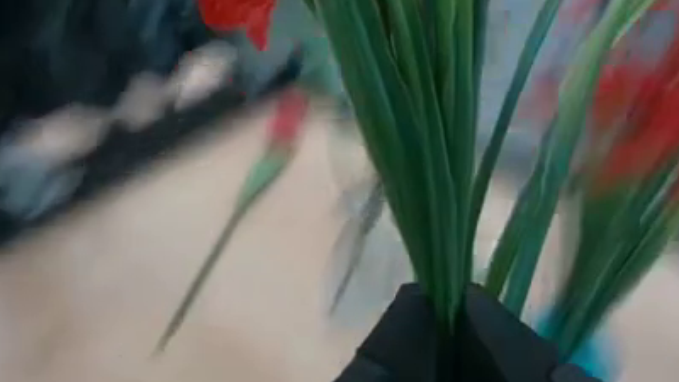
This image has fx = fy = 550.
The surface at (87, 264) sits 52 cm from the camera.
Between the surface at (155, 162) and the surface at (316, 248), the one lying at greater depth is the surface at (155, 162).
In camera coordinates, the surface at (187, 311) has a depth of 46 cm.
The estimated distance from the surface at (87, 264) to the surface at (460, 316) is 50 cm.
